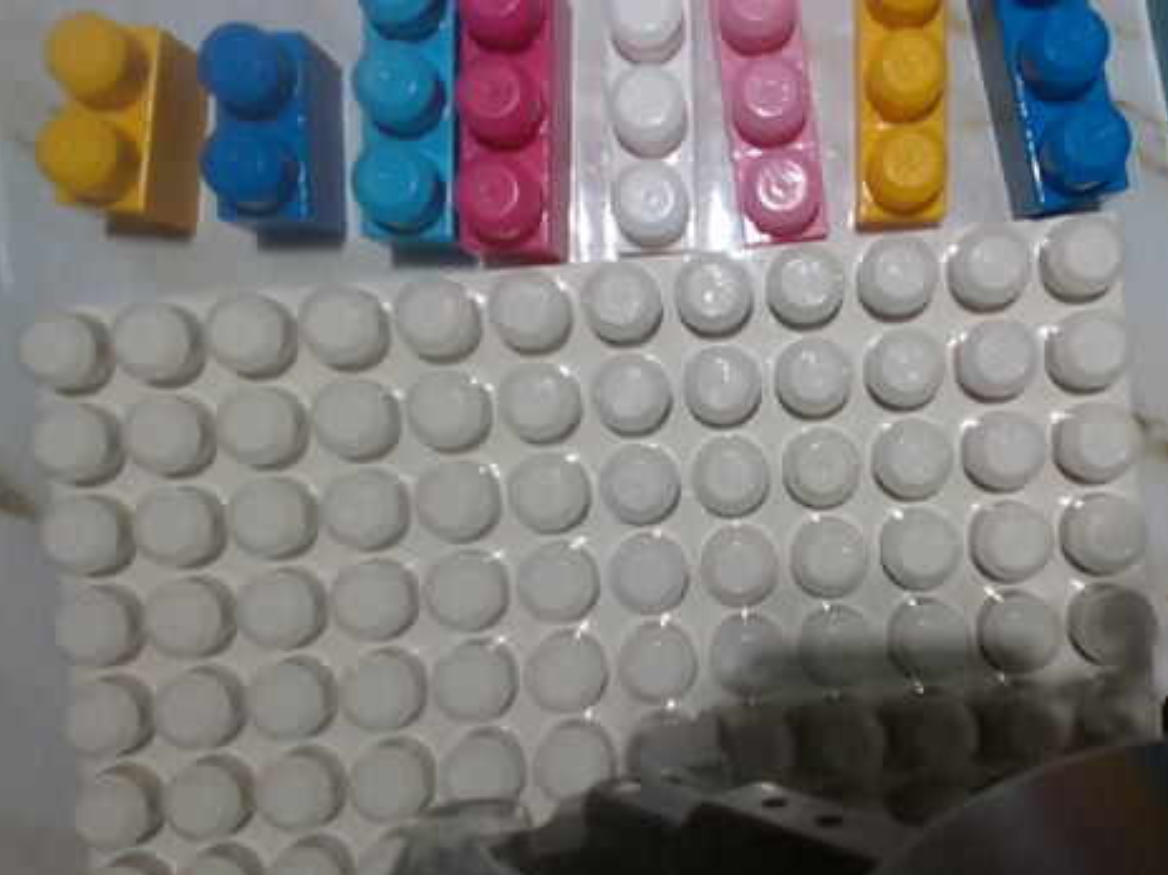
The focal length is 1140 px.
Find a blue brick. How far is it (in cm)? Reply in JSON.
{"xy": [276, 147], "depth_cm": 37.6}
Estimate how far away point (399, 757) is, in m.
0.397
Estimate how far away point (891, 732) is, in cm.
39.9
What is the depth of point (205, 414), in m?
0.391
